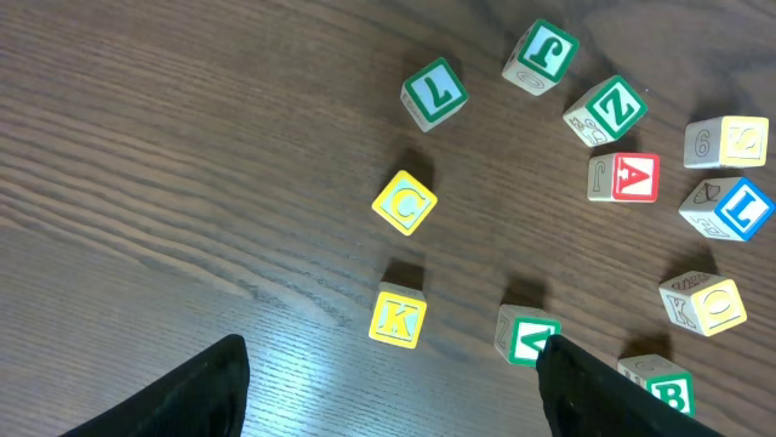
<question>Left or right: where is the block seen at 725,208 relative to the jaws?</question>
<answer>right</answer>
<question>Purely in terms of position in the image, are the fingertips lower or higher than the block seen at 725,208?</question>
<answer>lower</answer>
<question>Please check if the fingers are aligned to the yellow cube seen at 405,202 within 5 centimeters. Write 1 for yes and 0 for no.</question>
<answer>1</answer>
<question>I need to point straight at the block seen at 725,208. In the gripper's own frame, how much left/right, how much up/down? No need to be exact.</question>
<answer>right: 0.21 meters; down: 0.03 meters</answer>
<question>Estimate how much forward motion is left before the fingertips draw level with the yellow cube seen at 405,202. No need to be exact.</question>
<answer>0.15 meters</answer>
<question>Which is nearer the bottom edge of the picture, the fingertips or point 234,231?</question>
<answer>the fingertips</answer>
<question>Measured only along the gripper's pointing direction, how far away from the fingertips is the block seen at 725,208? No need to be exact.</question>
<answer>0.15 meters</answer>
